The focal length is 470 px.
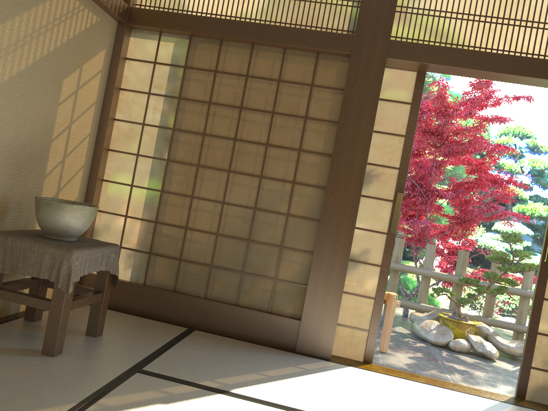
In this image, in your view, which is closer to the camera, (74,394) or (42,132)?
(74,394)

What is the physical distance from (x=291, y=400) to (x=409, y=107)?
89.2 inches

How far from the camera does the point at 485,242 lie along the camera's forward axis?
367 inches

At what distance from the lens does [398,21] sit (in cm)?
351

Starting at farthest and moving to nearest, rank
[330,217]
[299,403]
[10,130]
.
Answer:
[330,217]
[10,130]
[299,403]

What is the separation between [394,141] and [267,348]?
181 cm

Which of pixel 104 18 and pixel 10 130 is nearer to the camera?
pixel 10 130

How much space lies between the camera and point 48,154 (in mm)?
3220

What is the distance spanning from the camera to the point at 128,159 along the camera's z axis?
3807 millimetres

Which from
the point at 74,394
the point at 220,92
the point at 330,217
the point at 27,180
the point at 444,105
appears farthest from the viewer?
the point at 444,105

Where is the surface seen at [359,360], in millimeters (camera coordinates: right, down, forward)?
(650, 1176, 3591)

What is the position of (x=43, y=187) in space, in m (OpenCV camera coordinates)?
(-1.57, -0.13, 3.23)

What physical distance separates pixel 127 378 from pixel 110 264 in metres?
0.76

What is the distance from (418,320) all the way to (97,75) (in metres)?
4.12

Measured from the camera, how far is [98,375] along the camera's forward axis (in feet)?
7.97

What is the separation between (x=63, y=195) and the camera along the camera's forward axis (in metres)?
3.48

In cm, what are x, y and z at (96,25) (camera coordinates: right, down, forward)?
(-130, -132, 349)

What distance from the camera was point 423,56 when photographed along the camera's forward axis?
3396 millimetres

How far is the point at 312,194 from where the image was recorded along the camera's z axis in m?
3.58

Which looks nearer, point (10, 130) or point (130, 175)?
point (10, 130)

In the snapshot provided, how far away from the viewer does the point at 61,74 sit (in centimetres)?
320

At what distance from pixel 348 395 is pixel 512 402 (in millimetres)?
1322

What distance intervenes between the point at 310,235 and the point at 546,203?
736 cm
